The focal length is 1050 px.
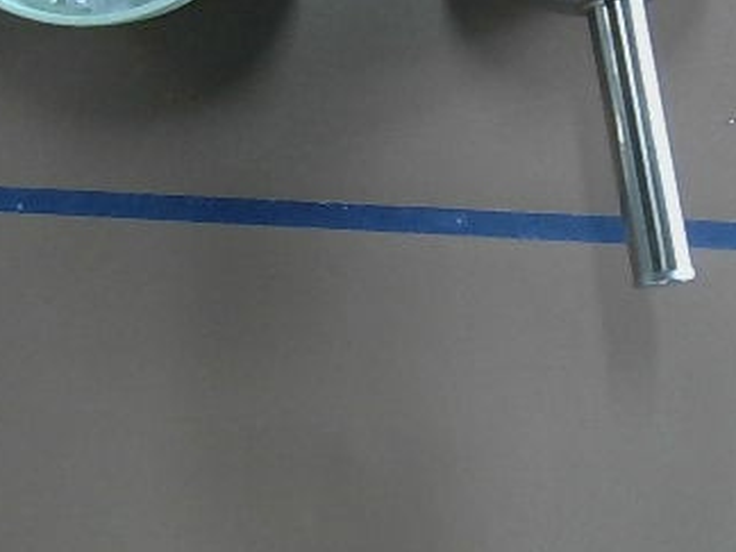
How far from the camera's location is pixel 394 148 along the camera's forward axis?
392 millimetres

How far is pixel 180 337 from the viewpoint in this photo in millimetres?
404

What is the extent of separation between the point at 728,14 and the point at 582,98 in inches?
2.36

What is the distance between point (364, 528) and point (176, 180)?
15.0 centimetres

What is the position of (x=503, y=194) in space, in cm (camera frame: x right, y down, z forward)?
(5.0, -3.0, 38.8)

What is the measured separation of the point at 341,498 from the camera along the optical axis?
0.40 meters

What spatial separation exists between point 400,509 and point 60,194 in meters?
0.18

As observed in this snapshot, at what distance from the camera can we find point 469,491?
1.290 feet

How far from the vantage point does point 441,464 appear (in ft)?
1.29

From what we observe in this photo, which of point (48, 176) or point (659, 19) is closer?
point (659, 19)

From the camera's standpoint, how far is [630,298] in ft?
1.26

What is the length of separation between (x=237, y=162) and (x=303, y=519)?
0.451 feet

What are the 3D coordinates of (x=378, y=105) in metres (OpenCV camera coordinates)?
(0.004, -0.064, 0.392)

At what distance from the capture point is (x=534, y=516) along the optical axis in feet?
1.28

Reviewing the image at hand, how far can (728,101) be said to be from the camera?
14.86 inches

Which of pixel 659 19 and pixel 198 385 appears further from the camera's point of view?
pixel 198 385

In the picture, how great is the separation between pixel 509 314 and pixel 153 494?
153mm

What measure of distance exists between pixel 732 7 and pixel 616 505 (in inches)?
7.34

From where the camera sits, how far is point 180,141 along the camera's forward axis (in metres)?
0.40

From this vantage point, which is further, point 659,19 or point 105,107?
point 105,107

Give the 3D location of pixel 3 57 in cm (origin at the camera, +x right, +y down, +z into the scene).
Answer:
(-14.1, -8.5, 40.7)
